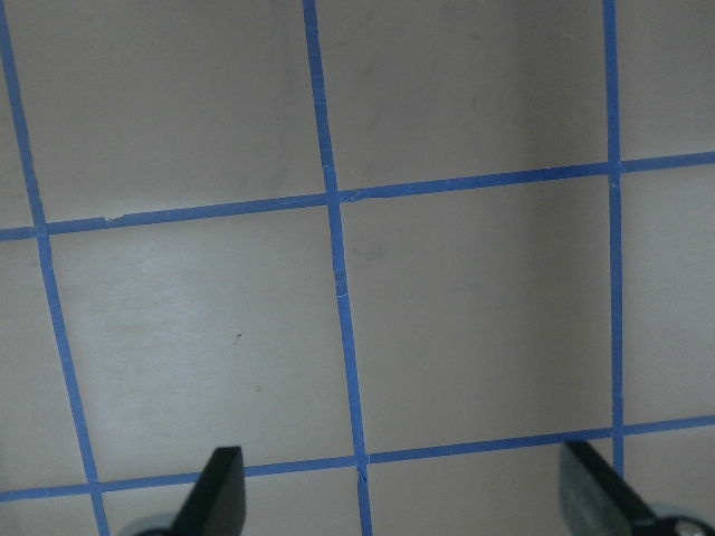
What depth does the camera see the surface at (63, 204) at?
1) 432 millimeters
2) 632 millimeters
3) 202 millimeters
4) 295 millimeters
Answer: 1
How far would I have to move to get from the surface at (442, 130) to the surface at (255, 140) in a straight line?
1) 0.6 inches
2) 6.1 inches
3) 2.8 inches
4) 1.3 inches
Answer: 2
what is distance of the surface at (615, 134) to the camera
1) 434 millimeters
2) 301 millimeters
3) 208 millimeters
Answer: 1
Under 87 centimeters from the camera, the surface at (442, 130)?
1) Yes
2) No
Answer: 1
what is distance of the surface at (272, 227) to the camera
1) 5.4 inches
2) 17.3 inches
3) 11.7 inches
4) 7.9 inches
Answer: 2
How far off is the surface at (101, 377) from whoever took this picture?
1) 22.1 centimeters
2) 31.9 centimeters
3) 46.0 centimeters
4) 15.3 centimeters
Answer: 3
